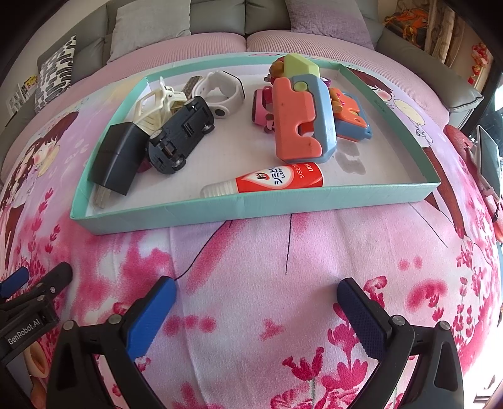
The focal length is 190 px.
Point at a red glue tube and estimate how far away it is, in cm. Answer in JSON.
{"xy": [270, 182], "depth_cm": 10.9}
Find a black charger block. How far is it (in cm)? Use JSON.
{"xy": [116, 157], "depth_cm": 10.4}
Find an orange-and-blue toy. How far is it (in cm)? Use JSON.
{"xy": [299, 123], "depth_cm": 11.5}
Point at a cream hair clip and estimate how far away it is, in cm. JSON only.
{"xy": [154, 105], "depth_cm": 13.3}
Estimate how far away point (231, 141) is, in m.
0.15
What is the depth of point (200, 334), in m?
0.09
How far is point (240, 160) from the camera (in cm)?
14.0
